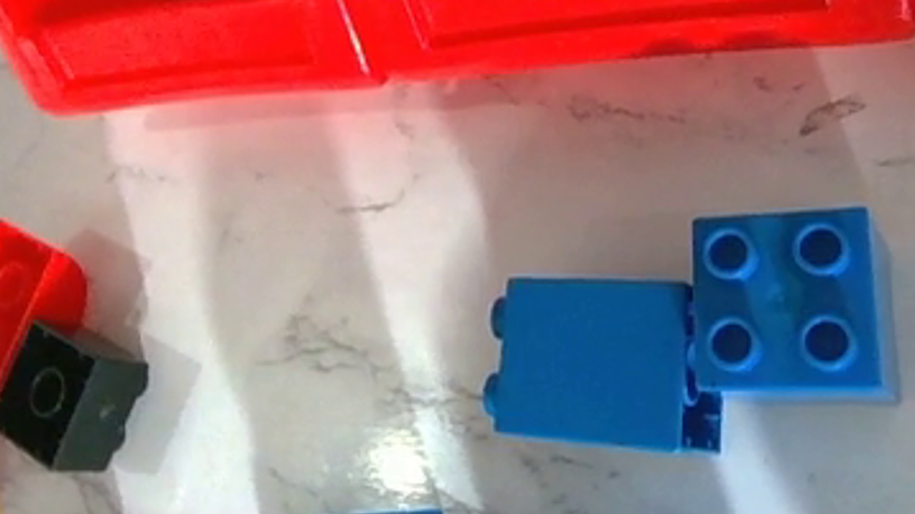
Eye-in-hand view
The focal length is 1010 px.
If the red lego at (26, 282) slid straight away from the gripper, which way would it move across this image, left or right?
Left
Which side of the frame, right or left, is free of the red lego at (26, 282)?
Right
